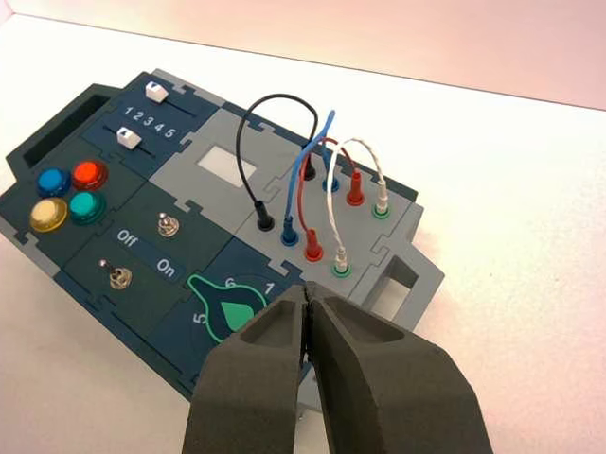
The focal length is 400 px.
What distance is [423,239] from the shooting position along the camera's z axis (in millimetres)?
387

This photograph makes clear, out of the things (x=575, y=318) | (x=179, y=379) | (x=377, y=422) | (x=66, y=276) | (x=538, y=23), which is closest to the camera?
(x=377, y=422)

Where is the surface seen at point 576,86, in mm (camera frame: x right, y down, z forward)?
(283, -146, 435)

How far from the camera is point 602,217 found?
0.386 metres

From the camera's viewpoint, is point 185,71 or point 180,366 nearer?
point 180,366

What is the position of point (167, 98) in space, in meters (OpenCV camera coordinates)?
(-0.133, -0.126, 0.386)

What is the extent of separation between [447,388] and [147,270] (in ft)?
0.879

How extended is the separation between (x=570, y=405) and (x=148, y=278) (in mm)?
333

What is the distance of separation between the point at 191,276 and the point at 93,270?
93 millimetres

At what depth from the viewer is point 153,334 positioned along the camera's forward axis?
0.900 ft

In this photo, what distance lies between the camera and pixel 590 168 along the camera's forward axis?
16.18 inches

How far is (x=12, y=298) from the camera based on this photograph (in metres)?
0.389

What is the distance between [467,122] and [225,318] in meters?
0.347

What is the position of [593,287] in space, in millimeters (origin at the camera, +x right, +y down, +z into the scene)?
(246, 51, 355)

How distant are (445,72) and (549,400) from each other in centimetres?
34.6

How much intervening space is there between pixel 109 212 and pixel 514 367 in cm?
35.3

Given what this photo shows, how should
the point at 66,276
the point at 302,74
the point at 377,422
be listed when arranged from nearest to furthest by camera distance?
the point at 377,422 < the point at 66,276 < the point at 302,74

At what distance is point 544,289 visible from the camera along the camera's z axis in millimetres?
357

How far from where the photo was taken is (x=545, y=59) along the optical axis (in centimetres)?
42.2

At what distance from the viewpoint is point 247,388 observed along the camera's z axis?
0.071 meters

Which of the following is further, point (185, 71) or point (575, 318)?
point (185, 71)

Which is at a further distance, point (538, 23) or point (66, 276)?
point (538, 23)

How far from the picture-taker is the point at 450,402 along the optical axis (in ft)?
0.237
